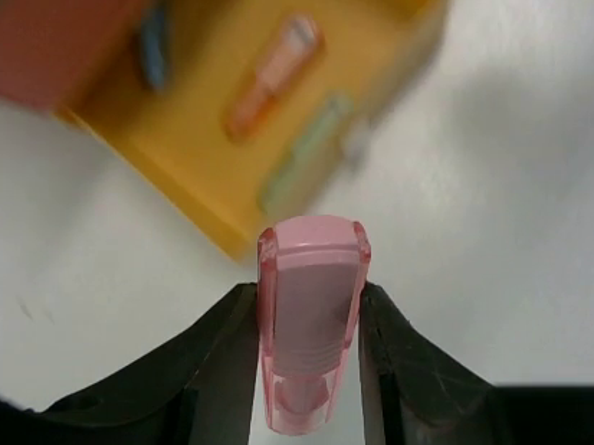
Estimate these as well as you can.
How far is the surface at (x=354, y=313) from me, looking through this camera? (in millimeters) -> 139 mm.
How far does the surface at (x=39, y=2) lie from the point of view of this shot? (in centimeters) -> 24.9 cm.
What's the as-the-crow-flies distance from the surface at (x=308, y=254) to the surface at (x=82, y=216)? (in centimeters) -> 30.1 cm.
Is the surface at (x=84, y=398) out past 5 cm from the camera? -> Yes.
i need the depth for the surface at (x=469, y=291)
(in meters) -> 0.329 m.
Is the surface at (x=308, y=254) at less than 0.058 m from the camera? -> No.
